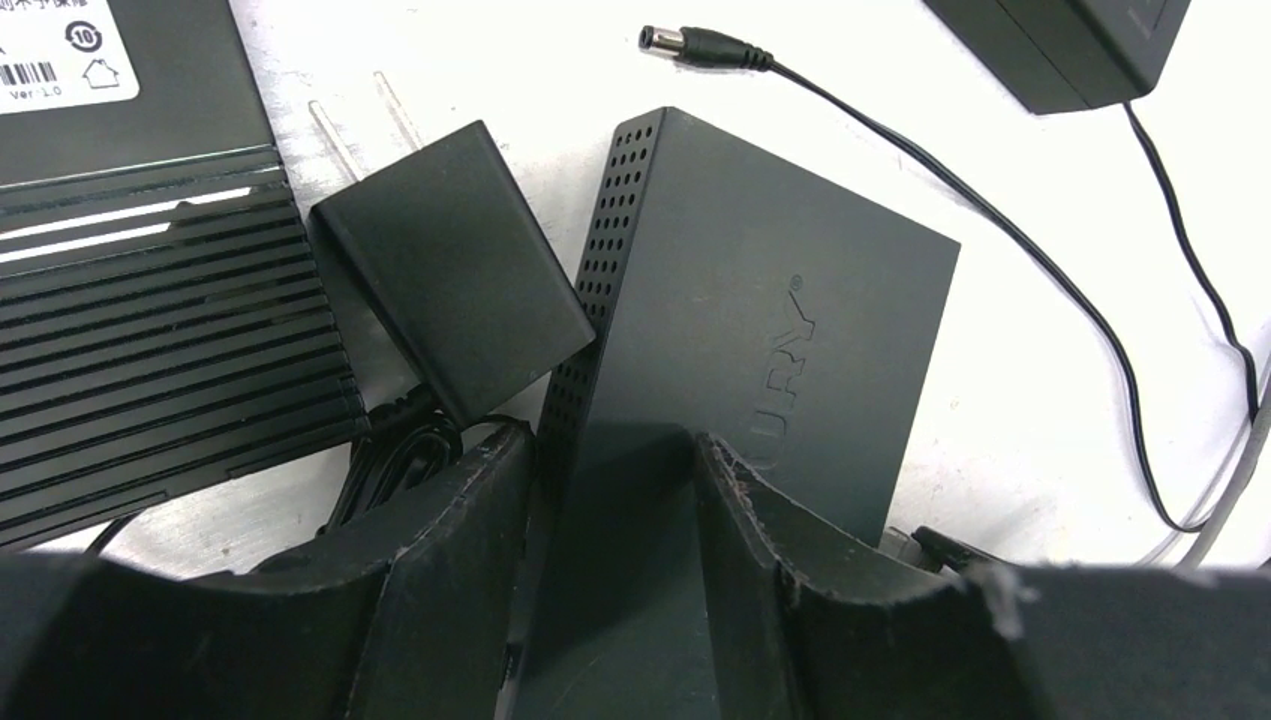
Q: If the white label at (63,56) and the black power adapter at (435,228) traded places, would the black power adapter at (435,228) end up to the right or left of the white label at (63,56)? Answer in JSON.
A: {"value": "left"}
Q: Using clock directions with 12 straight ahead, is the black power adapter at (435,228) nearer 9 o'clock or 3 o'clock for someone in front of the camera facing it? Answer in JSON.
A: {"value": "3 o'clock"}
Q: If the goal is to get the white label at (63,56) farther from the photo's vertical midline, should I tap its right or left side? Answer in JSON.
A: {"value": "right"}
